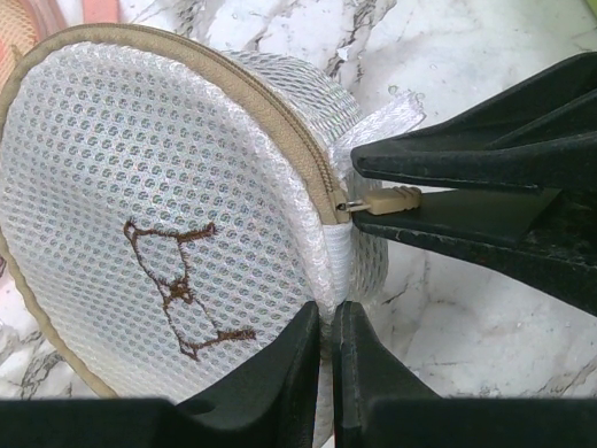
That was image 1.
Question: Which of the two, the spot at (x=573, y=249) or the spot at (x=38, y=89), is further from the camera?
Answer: the spot at (x=38, y=89)

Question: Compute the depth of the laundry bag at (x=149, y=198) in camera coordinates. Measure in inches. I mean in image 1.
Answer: 6.4 inches

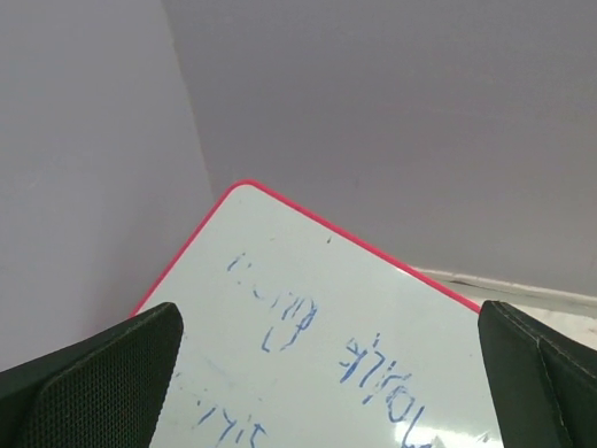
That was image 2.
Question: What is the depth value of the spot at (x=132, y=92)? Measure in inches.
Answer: 21.4 inches

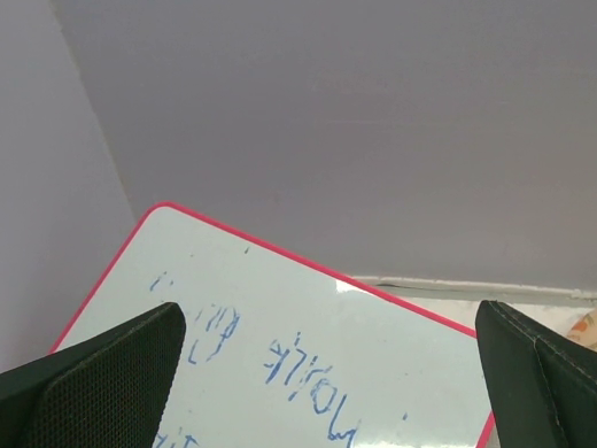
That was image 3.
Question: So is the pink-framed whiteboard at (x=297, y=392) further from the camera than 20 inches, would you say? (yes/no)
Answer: no

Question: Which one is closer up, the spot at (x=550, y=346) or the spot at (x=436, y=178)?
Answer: the spot at (x=550, y=346)

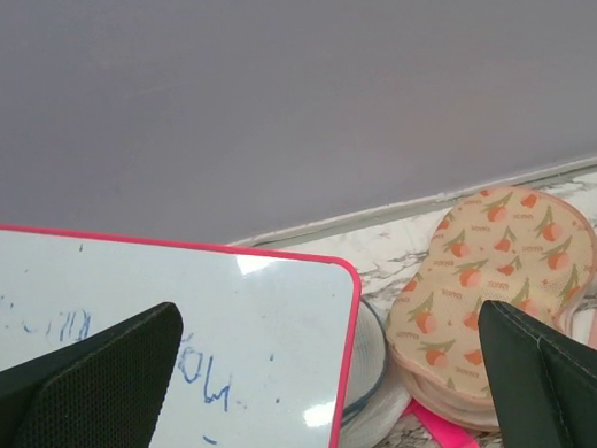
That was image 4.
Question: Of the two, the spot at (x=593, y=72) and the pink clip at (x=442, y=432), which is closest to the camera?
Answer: the pink clip at (x=442, y=432)

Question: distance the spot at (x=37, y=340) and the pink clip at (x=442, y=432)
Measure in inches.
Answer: 14.8 inches

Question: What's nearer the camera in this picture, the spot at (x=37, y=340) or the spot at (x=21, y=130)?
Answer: the spot at (x=37, y=340)

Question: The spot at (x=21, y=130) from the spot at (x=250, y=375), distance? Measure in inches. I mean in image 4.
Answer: 15.6 inches

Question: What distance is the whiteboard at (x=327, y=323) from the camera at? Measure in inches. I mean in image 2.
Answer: 17.4 inches

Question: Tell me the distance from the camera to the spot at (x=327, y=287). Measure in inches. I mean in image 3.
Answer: 18.0 inches

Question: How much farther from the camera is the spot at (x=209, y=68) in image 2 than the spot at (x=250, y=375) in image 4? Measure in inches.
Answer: 8.1 inches

